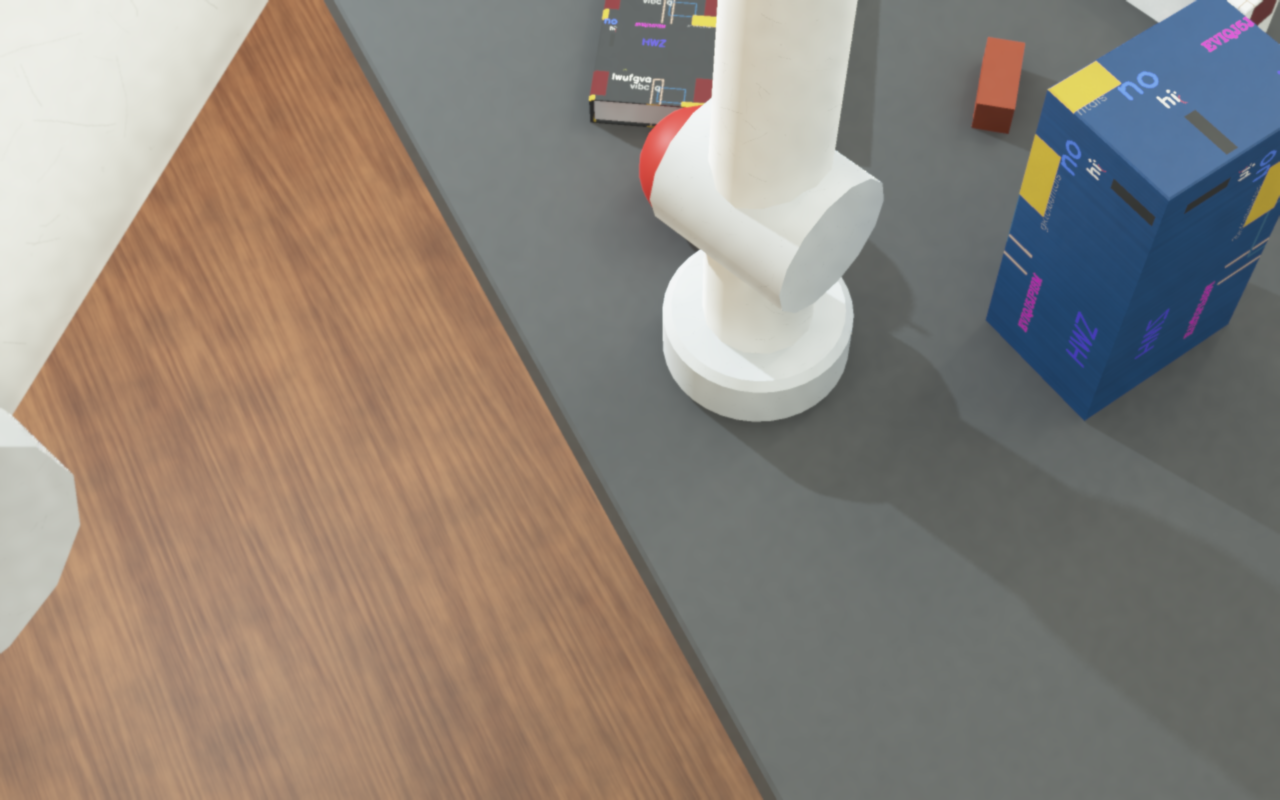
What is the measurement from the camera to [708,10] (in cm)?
101.6

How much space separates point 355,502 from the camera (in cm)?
176.3

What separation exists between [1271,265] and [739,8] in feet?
1.280

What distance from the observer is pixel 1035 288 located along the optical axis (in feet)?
2.860

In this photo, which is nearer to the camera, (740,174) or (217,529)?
(740,174)

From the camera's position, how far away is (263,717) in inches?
64.93

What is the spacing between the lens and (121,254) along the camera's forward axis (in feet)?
6.297

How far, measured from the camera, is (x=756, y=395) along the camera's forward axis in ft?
2.871

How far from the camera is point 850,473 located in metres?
0.885

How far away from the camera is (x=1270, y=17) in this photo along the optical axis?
1017 millimetres

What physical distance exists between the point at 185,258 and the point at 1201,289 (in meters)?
1.294

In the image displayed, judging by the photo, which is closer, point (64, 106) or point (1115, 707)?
point (64, 106)

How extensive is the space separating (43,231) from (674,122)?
61.0 cm

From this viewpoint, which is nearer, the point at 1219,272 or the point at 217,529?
the point at 1219,272

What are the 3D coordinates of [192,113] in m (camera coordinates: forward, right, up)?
(0.363, -0.089, 0.057)

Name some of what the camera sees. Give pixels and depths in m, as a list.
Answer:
- block [998,85]: 0.984 m

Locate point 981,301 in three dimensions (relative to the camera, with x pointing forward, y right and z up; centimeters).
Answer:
(93.6, 17.5, 5.0)

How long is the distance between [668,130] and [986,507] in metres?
0.246
